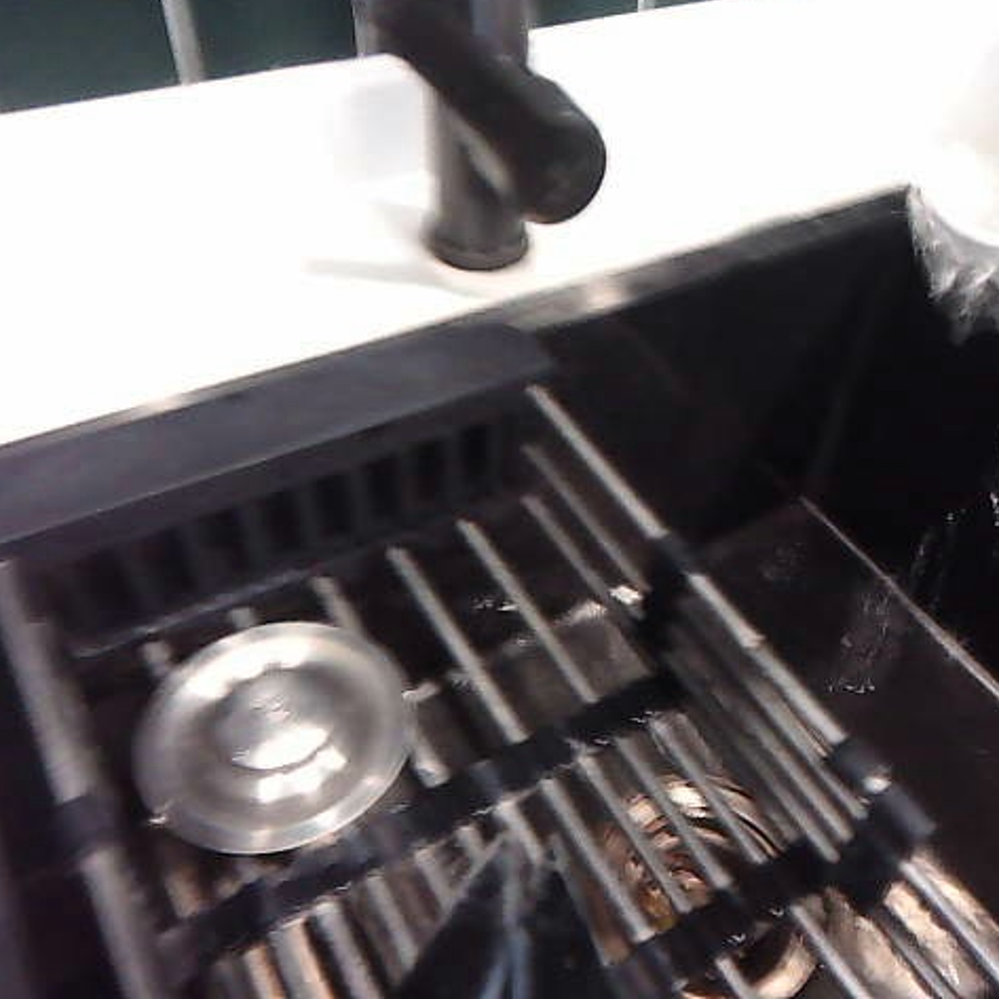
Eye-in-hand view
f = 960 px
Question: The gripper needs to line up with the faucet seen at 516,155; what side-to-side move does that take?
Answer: 1.2 inches to the left

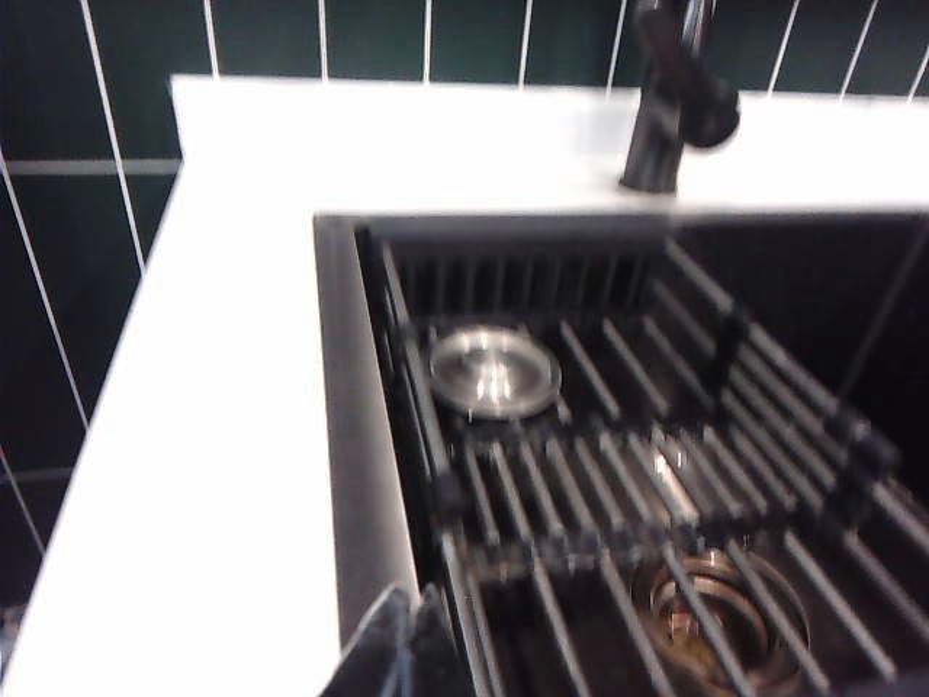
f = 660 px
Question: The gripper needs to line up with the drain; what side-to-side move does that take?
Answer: 5.1 inches to the right

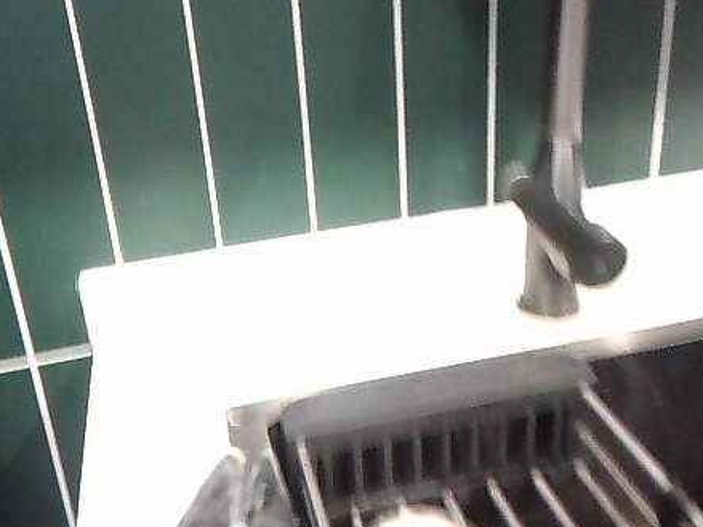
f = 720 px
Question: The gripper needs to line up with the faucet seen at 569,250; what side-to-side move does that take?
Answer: 6.7 inches to the right

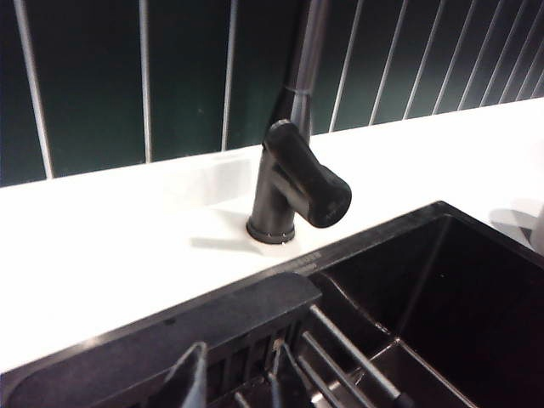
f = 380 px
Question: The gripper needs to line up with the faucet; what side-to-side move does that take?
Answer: 0.6 inches to the right

